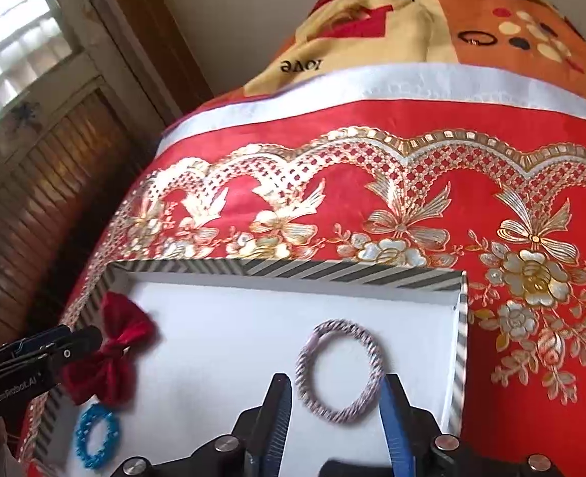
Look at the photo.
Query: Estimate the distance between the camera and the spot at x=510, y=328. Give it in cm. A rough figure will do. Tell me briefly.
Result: 15 cm or so.
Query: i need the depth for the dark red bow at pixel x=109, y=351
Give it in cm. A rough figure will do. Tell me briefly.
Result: Around 23 cm.
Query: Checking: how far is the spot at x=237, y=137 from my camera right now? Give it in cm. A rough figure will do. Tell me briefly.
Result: 36 cm, roughly.
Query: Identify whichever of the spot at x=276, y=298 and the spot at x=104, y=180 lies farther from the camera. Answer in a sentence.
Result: My answer is the spot at x=104, y=180.
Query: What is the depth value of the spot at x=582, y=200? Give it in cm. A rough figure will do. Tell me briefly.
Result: 18 cm, roughly.
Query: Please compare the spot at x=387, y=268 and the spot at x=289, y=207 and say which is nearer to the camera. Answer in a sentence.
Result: The nearer one is the spot at x=387, y=268.
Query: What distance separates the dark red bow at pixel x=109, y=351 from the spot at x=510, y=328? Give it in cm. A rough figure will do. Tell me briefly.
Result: About 31 cm.
